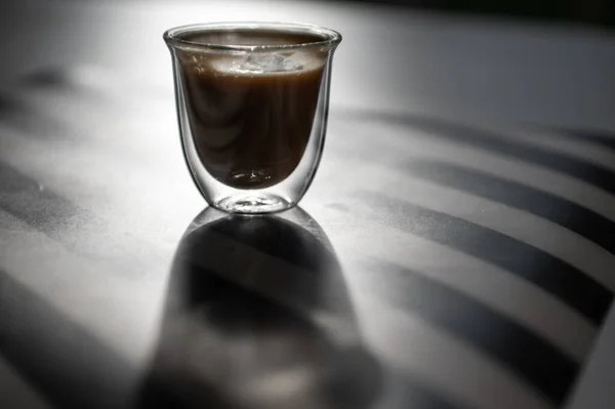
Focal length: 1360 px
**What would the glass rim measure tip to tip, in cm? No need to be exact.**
8 cm

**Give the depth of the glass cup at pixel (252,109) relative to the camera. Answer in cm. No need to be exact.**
59 cm

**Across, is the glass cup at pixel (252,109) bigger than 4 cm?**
Yes

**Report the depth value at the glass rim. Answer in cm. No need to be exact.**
64 cm

